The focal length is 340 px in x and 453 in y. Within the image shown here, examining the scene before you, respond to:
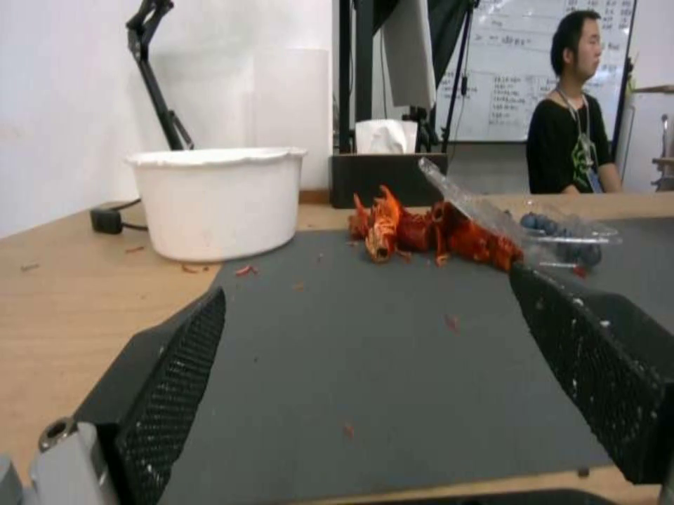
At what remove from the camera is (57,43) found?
658 millimetres

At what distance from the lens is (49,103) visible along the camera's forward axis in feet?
2.217

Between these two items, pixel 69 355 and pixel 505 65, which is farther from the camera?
pixel 505 65

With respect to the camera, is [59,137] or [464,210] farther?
[59,137]

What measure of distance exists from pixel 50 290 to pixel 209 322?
12.86 inches

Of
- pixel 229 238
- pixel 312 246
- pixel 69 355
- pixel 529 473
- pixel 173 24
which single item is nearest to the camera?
pixel 529 473

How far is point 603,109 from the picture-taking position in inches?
100.01

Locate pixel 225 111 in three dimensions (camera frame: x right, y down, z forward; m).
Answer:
(-0.231, -0.224, 0.708)

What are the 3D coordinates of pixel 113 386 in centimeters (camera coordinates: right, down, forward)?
(-5.2, 2.3, 7.8)

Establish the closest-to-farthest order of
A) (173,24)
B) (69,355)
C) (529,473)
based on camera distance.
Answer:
(529,473) < (69,355) < (173,24)

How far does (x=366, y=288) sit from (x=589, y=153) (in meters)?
1.846

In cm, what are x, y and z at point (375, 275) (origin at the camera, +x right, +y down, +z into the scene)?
(4.1, 1.6, 36.2)

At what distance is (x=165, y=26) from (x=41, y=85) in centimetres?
26.0

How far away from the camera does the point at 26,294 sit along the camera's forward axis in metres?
0.325

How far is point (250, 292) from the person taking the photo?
1.058 feet

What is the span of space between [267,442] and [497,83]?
9.019ft

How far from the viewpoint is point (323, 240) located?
47.0cm

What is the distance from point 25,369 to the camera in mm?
225

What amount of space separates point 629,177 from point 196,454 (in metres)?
3.450

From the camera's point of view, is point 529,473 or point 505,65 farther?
point 505,65

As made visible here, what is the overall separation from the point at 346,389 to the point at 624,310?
14.6 cm

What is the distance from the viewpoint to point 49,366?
228mm

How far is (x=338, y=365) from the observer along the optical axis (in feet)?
0.737
